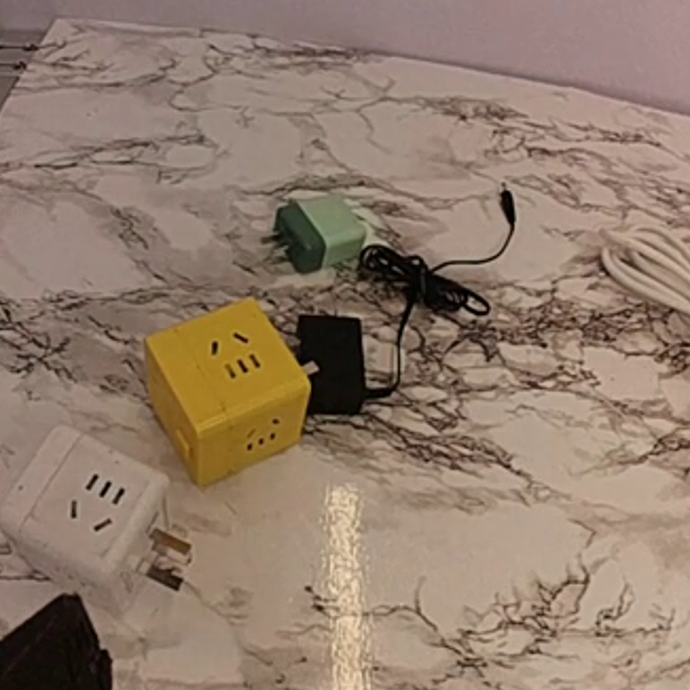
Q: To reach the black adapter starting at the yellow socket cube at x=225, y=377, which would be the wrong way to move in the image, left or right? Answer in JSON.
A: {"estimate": "left"}
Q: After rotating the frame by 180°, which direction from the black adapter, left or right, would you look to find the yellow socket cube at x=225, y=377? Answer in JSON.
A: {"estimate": "right"}
